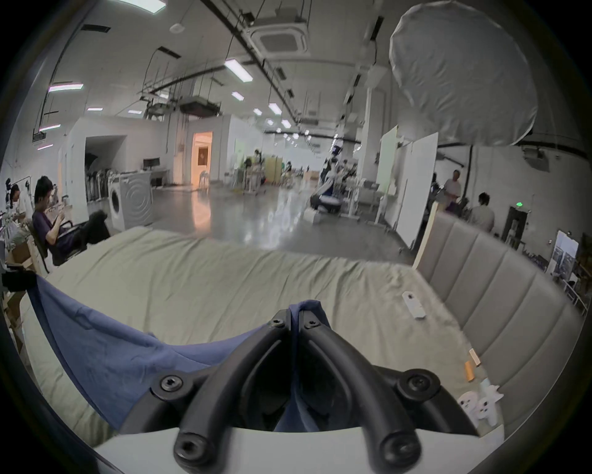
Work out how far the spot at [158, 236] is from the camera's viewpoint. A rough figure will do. 0.87 meters
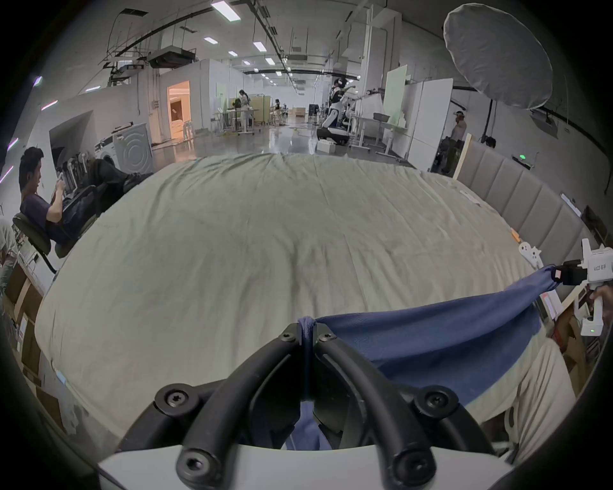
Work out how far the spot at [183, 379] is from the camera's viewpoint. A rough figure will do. 0.15 meters
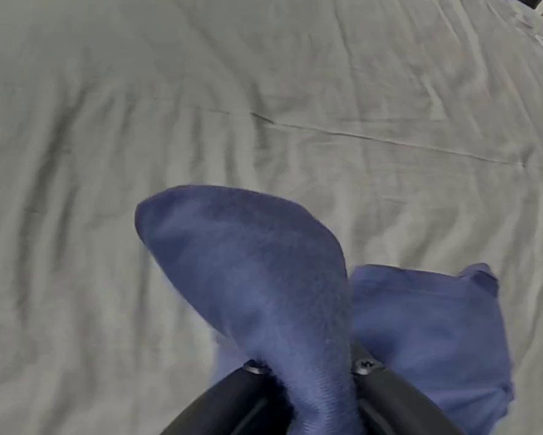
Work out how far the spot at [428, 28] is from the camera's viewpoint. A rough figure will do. 0.54 meters
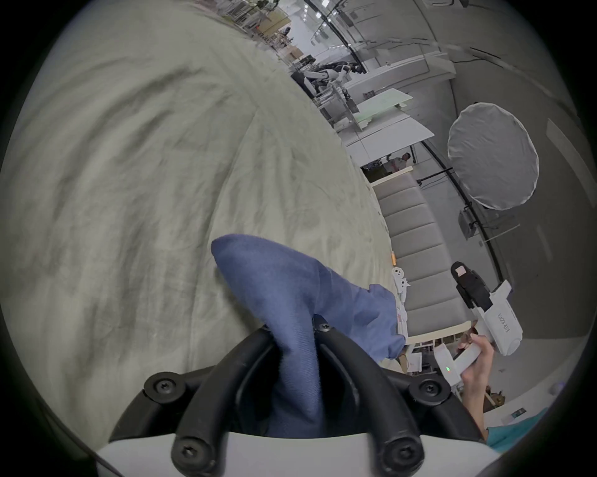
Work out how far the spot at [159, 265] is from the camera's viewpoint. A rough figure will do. 0.08 meters
